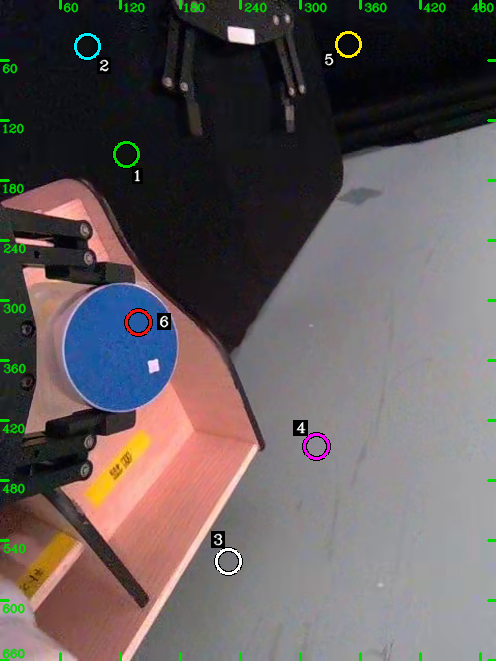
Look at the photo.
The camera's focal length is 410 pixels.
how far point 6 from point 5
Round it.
Somewhere around 86 centimeters.

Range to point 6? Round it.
Point 6 sits about 15 centimeters away.

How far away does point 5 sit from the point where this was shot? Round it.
About 77 centimeters from the camera.

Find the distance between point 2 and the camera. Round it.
The depth is 31 centimeters.

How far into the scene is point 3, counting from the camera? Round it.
28 centimeters.

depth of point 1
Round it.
Roughly 34 centimeters.

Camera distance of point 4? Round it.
The camera is 33 centimeters from point 4.

